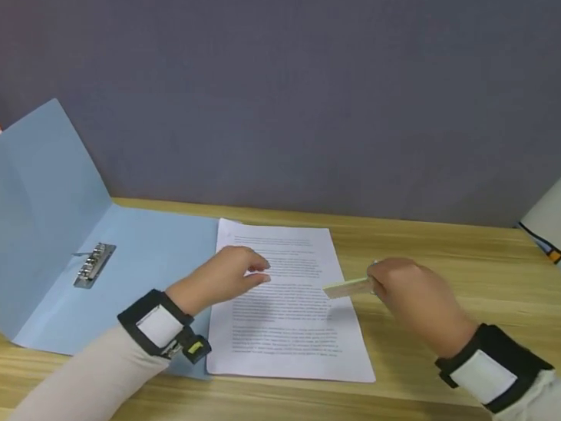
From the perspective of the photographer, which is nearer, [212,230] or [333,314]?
[333,314]

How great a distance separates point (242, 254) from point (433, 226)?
1.528 feet

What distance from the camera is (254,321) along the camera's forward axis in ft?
1.72

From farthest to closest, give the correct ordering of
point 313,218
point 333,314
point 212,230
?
point 313,218 → point 212,230 → point 333,314

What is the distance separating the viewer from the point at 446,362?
367 millimetres

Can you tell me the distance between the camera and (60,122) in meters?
0.51

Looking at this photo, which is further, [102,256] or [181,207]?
[181,207]

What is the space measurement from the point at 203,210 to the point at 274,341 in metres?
0.29

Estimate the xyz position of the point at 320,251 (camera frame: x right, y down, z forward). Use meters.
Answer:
(0.069, 0.079, 0.659)

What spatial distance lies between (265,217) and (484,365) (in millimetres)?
423

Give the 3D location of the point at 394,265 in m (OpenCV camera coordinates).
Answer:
(0.122, 0.066, 0.421)

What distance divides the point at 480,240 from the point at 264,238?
40.1 cm

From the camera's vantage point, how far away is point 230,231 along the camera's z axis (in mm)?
655

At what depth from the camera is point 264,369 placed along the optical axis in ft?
1.53

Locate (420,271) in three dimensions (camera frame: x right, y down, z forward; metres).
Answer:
(0.142, 0.068, 0.404)

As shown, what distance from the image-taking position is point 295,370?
1.553ft

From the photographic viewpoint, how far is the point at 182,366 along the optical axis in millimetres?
449

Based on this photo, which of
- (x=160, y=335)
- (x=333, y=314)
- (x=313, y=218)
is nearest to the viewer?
(x=160, y=335)

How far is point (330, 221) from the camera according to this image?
72.2 centimetres

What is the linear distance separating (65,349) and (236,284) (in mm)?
248

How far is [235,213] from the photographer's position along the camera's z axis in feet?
2.25

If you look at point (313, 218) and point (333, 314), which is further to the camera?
point (313, 218)

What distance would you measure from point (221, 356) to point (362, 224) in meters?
0.39
